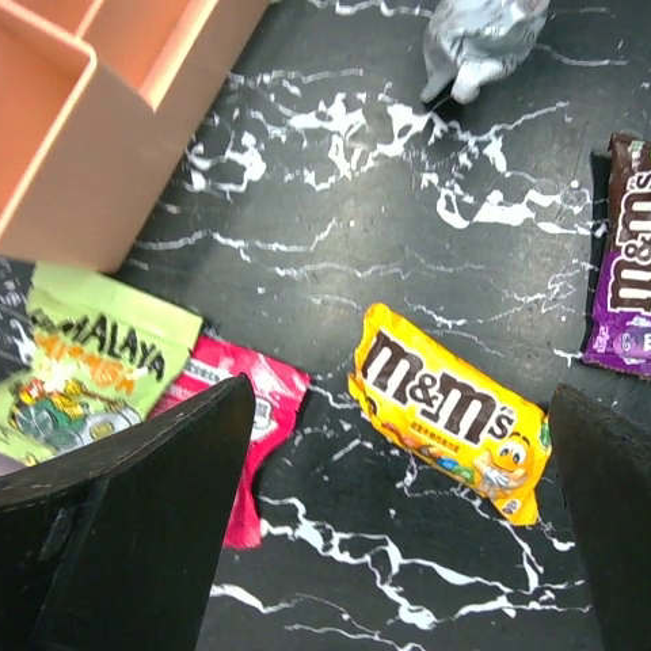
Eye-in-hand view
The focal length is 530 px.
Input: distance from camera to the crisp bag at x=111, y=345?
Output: 26.4cm
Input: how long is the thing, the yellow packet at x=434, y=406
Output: 11.1cm
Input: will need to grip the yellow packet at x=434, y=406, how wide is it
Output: 5.0cm
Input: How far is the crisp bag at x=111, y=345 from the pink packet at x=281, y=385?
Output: 8.7cm
